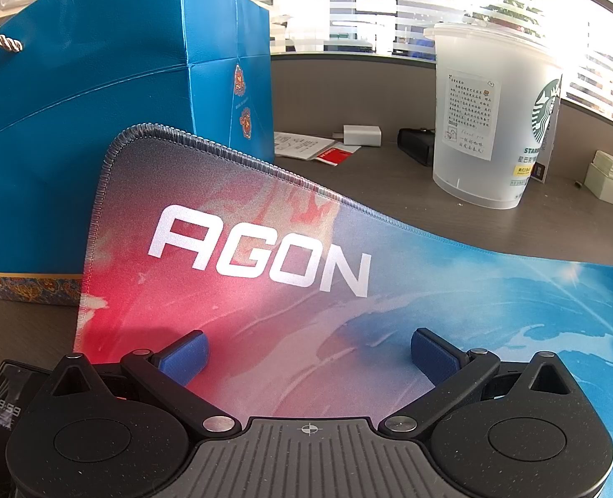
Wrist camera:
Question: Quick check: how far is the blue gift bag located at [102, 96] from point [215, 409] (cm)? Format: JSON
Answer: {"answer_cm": 12.4}

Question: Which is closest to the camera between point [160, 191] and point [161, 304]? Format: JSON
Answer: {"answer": "point [160, 191]"}

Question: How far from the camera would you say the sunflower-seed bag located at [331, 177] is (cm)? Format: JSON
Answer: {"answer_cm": null}

